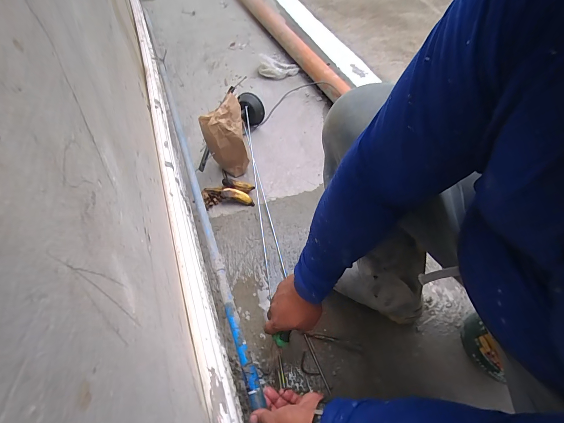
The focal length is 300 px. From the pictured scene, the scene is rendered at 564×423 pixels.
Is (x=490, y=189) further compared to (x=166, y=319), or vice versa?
(x=166, y=319)

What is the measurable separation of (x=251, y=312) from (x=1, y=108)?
2.229ft

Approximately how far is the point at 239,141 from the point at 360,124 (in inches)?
19.17

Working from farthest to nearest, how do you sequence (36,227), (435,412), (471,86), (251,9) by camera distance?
(251,9), (435,412), (471,86), (36,227)

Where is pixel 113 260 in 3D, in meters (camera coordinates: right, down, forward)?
(-0.107, 0.032, 0.190)

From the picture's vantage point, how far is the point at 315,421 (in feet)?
1.390

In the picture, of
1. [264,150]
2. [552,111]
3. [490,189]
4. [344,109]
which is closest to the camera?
[552,111]

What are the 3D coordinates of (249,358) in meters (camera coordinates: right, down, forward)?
(-0.059, 0.269, 0.545)

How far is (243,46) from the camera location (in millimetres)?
1518

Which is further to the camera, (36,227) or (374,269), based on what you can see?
(374,269)

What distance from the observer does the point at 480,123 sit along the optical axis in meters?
0.217

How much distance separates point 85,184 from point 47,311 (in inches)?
3.70

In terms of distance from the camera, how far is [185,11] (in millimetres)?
1552

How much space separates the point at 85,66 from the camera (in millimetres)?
241

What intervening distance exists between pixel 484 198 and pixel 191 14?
1.750 meters

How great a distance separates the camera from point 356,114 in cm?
45.8

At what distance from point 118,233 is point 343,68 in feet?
4.917

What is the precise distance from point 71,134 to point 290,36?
1608 millimetres

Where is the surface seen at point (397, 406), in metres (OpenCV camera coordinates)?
(0.137, 0.231, 0.354)

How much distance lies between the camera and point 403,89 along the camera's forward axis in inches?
10.90

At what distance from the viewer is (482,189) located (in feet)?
0.799

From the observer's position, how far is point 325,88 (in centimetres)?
124.0

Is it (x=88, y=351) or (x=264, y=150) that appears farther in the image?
(x=264, y=150)
